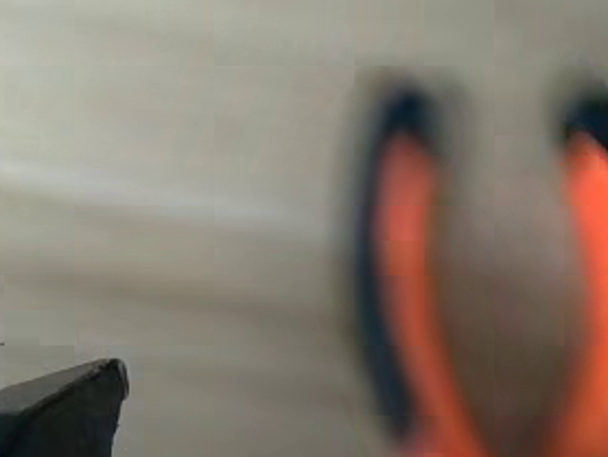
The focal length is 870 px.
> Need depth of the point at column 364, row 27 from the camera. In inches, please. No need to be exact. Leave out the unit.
7
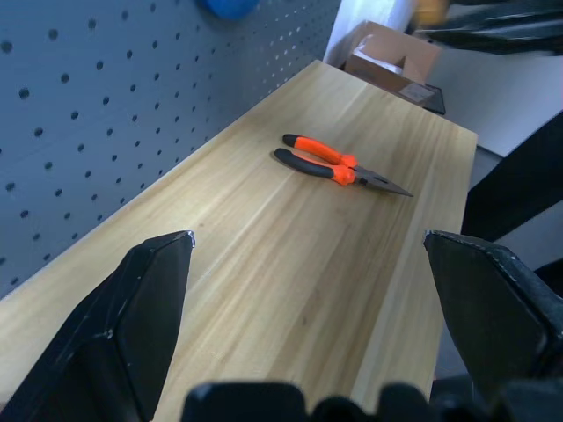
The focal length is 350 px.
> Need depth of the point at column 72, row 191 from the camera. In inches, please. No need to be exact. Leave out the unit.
9
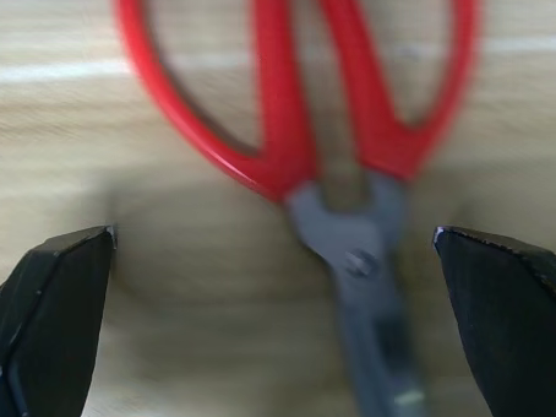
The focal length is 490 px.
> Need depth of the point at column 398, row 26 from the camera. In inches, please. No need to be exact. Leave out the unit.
5
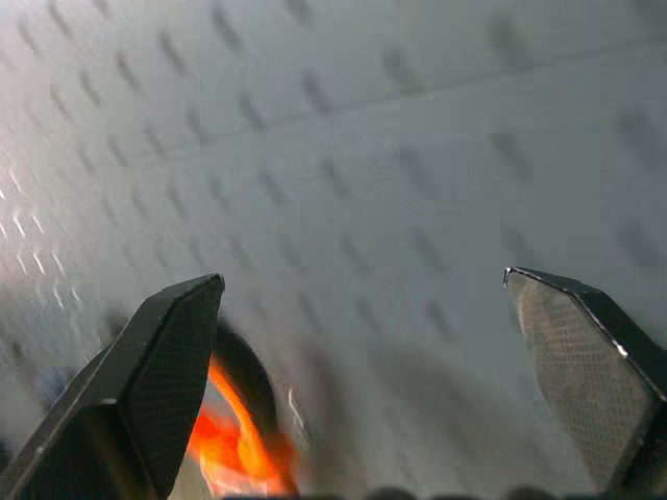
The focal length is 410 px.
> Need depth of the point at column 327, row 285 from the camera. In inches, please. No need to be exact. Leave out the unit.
5
